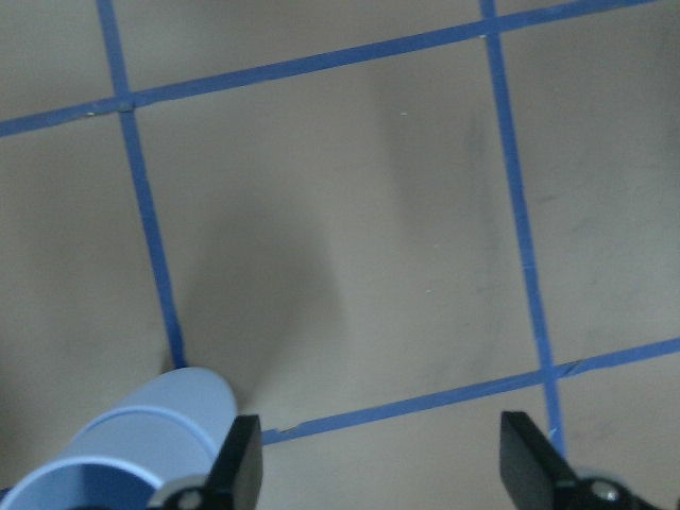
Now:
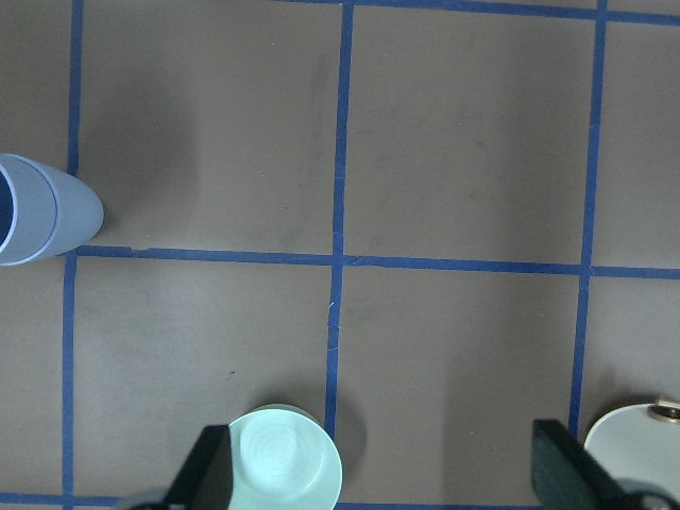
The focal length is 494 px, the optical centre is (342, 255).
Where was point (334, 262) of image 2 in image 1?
[544, 379]
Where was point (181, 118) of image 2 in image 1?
[303, 244]
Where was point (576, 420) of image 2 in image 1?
out of view
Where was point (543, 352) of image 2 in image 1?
out of view
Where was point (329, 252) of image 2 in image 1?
[536, 367]
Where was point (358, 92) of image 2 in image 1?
[528, 150]
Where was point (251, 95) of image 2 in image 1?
[388, 190]
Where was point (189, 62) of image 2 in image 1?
[296, 167]
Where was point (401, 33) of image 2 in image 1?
[567, 56]
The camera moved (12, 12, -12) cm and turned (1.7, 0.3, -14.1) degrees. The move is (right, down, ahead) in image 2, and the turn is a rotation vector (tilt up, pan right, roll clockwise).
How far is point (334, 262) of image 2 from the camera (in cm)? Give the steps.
Match in image 1: (544, 379)
Lens distortion: small
With the camera's turn undone = (544, 379) rotated by (-1.7, -0.3, 14.1) degrees = (505, 440)
Disparity in y = 440 − 262 = 178 px
Pixels from centre = 440 − 255 = 185 px
Depth = (focal length × move down − pixels from centre × move ahead) ÷ disparity = (494 × 12 − 185 × (-12)) ÷ 178 = (5928 − (-2220)) ÷ 178 = 8148 ÷ 178 = 45.8 cm
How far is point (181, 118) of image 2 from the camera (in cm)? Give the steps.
Match in image 1: (303, 244)
Lens distortion: small
With the camera's turn undone = (303, 244) rotated by (-1.7, -0.3, 14.1) degrees = (303, 249)
Disparity in y = 249 − 118 = 131 px
Pixels from centre = 249 − 255 = -6 px
Depth = (focal length × move down − pixels from centre × move ahead) ÷ disparity = (494 × 12 − (-6) × (-12)) ÷ 131 = (5928 − 72) ÷ 131 = 5856 ÷ 131 = 44.7 cm
